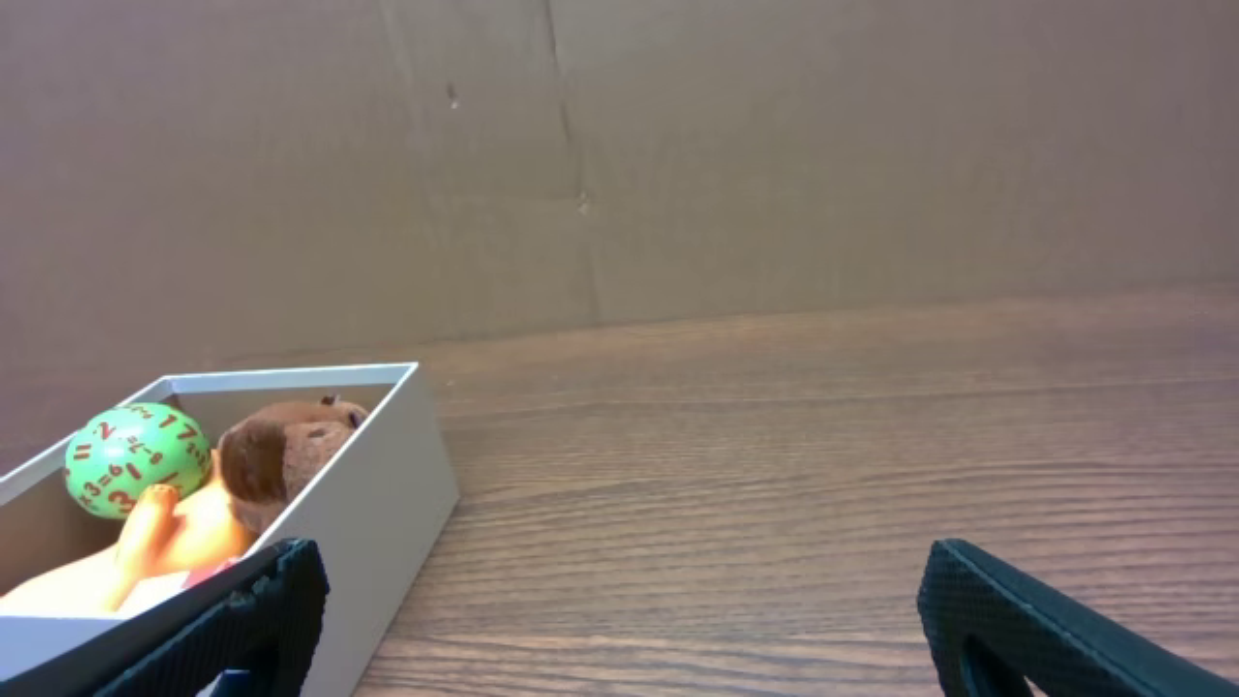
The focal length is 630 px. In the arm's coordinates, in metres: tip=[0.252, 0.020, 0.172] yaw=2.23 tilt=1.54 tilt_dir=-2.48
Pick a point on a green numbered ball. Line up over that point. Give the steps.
Green numbered ball: pixel (140, 446)
Going straight down, the gripper lands: below the image
Offset right in the image ≈ -0.272 m
Offset up in the image ≈ 0.207 m
Image right, in the arm's axes = (cos(yaw), sin(yaw)) = (cos(2.23), sin(2.23)) = (-0.612, 0.790)
Image up, in the arm's axes = (-sin(yaw), cos(yaw)) = (-0.790, -0.612)
Move = offset right × image right + offset up × image up = -0.272 × (-0.612, 0.790) + 0.207 × (-0.790, -0.612) = (0.003, -0.342) m
New position = tip + move = (0.252, 0.020) + (0.003, -0.342) = (0.255, -0.322) m
Length of the move = √(0.003² + (-0.342)²) = 0.342 m
Lined up before moving (within 0.02 m)? 0.342 ≥ 0.02, so no
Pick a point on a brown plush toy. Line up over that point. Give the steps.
Brown plush toy: pixel (281, 444)
Going straight down, the gripper lands: below the image
Offset right in the image ≈ -0.177 m
Offset up in the image ≈ 0.184 m
Image right, in the arm's axes = (cos(yaw), sin(yaw)) = (cos(2.23), sin(2.23)) = (-0.612, 0.790)
Image up, in the arm's axes = (-sin(yaw), cos(yaw)) = (-0.790, -0.612)
Move = offset right × image right + offset up × image up = -0.177 × (-0.612, 0.790) + 0.184 × (-0.790, -0.612) = (-0.037, -0.252) m
New position = tip + move = (0.252, 0.020) + (-0.037, -0.252) = (0.215, -0.232) m
Length of the move = √((-0.037)² + (-0.252)²) = 0.255 m
Lined up before moving (within 0.02 m)? 0.255 ≥ 0.02, so no
